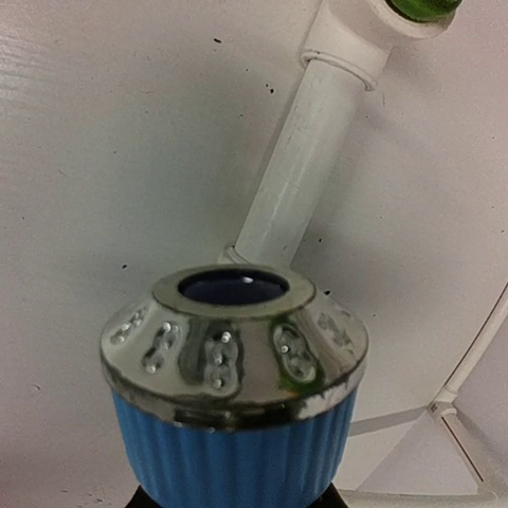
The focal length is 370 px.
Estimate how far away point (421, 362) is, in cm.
33.0
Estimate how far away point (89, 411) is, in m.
0.182
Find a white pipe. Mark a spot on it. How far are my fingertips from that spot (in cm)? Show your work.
Where the fingertips would meet: at (244, 437), depth ≈ 9.4 cm
White pipe: at (319, 122), depth ≈ 13.0 cm
Forward = object depth - fingertip depth = 13.0 - 9.4 = 3.6 cm
Right of the fingertips ≈ 2.9 cm
Down from the fingertips ≈ -10.2 cm
Straight-line distance = √(forward² + right² + down²) = √(3.6² + 2.9² + (-10.2)²) = 11.2 cm
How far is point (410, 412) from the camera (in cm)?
38.9
